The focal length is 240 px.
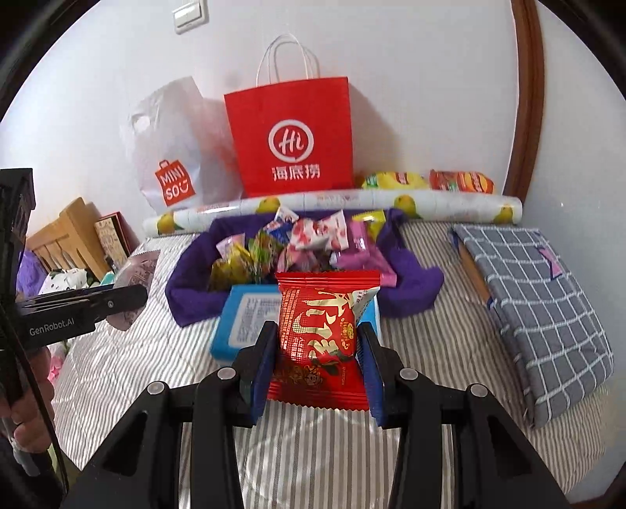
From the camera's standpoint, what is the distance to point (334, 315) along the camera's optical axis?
0.108m

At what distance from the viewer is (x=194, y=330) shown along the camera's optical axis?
284 mm

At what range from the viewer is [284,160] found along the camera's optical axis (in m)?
0.428

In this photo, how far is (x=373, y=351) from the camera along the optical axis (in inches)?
3.47

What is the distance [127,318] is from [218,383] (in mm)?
138

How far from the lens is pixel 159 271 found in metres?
0.391

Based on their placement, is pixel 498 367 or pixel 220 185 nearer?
pixel 498 367

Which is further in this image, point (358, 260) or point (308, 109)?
point (308, 109)

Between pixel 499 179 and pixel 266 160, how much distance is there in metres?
0.613

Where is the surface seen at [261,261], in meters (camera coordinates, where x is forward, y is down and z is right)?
(0.314, -0.007, -0.075)

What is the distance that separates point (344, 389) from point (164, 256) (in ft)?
1.555

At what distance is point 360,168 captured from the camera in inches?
21.04

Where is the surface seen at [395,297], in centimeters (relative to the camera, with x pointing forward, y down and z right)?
(25.8, 3.4, 8.6)

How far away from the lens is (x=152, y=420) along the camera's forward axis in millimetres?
46

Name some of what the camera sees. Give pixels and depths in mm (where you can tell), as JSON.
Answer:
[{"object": "checked grey cloth", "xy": [540, 298]}, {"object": "red snack packet", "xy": [319, 329], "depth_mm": 105}]

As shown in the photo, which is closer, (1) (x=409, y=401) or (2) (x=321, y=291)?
(1) (x=409, y=401)

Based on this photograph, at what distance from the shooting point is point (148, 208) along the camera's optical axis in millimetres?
628

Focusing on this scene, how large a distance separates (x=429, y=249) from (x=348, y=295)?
1.028 feet
